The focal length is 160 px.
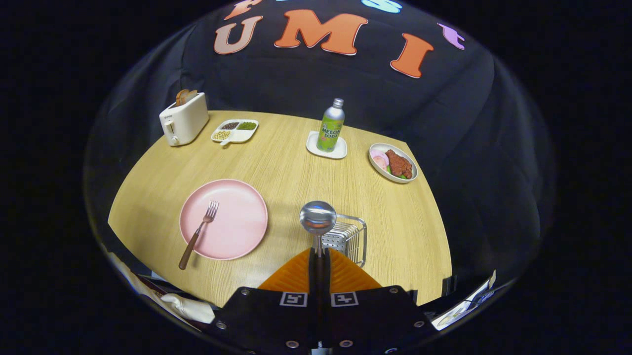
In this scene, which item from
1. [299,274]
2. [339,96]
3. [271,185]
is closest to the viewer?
[299,274]

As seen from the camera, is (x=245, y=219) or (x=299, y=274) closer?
(x=299, y=274)

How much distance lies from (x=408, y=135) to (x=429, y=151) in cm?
17.5

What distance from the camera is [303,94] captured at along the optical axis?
2.006 ft

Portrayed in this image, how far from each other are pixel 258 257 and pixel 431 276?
40.5 centimetres

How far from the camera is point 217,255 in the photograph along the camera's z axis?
23.4 centimetres

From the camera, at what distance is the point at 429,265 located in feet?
0.939

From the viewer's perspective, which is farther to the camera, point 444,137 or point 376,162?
point 444,137

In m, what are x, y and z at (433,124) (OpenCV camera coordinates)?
(0.571, -0.345, 0.613)

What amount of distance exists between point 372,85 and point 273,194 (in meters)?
0.628

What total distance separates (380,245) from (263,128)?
57.6cm

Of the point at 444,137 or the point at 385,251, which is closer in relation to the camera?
the point at 385,251

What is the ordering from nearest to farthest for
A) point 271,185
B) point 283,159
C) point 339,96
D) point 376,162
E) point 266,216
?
point 266,216
point 271,185
point 283,159
point 376,162
point 339,96

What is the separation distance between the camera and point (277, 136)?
0.528 metres

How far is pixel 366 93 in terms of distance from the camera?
1.891 ft

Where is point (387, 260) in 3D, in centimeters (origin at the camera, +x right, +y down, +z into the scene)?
(14.9, 19.0, 29.5)

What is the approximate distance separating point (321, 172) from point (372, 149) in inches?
9.10

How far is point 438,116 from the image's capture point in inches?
22.30

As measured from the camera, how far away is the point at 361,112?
659 millimetres

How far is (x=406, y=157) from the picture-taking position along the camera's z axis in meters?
0.552

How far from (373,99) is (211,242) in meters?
0.802

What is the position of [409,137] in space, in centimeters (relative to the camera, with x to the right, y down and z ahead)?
(46.9, -28.2, 72.2)

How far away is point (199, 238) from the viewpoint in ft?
0.809
